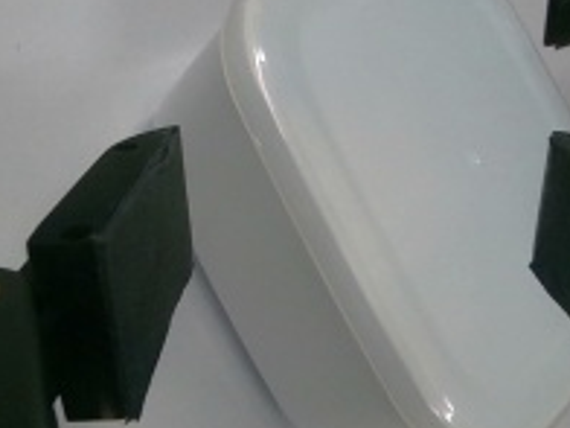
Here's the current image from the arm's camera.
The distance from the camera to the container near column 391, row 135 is 0.14 m.
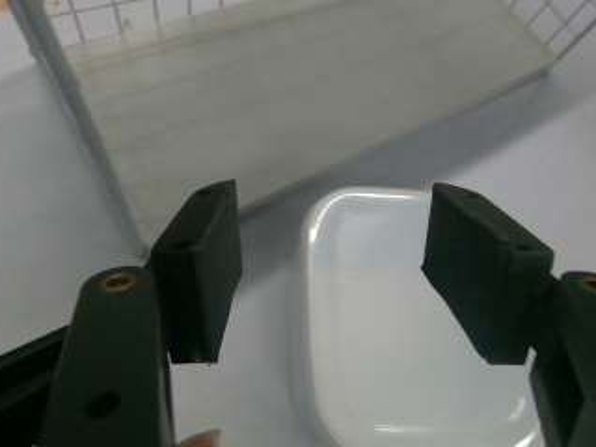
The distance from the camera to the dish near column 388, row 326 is 0.18 m.
